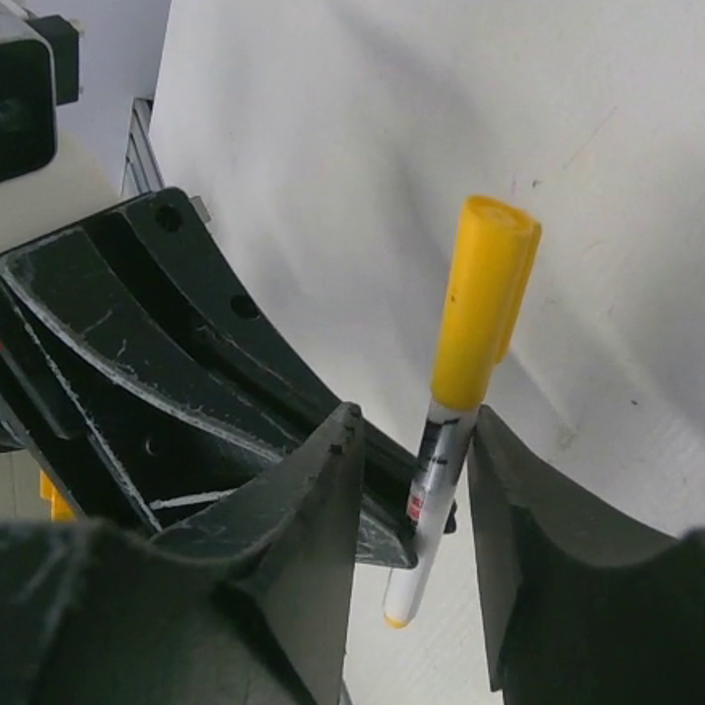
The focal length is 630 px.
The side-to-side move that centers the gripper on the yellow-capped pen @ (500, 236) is 13 millimetres to the right.
